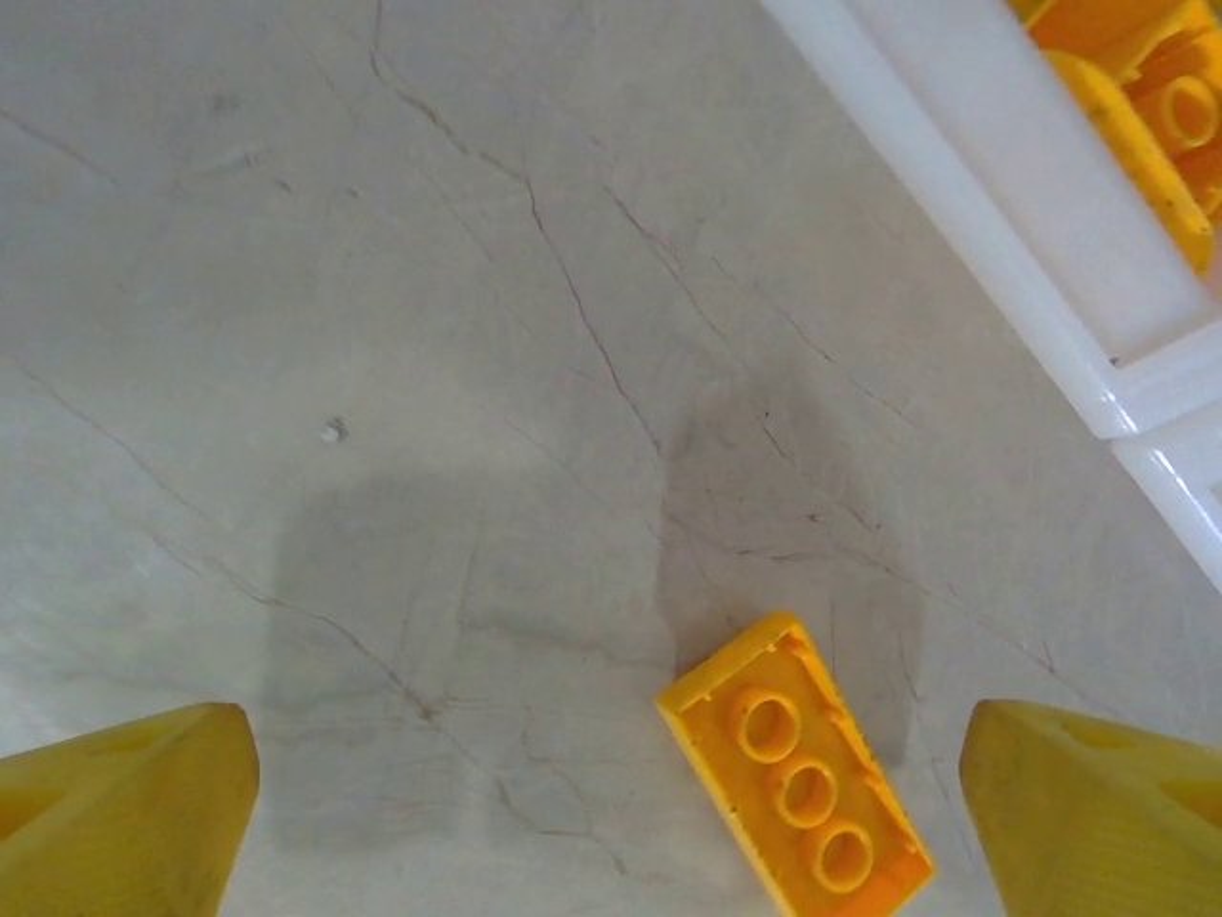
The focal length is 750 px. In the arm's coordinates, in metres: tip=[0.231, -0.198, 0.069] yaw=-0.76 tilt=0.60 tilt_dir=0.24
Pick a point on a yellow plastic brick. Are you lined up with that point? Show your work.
Yellow plastic brick: pixel (760, 721)
Going straight down, the gripper lands at: (507, 659)
Gap right in the image ≈ 0.048 m
Gap up in the image ≈ -0.014 m
Image right, in the arm's axes = (cos(yaw), sin(yaw)) = (cos(-0.76), sin(-0.76)) = (0.725, -0.689)
Image up, in the arm's axes = (-sin(yaw), cos(yaw)) = (0.689, 0.725)
Move = gap right * image right + gap up * image up = 0.048 * (0.725, -0.689) + (-0.014) * (0.689, 0.725) = (0.025, -0.043) m
Goal = tip + move = (0.231, -0.198) + (0.025, -0.043) = (0.256, -0.241) m
Distance to move = sqrt(0.025^2 + (-0.043)^2) = 0.050 m
Lined up (within 0.02 m)? 0.050 >= 0.02, so no
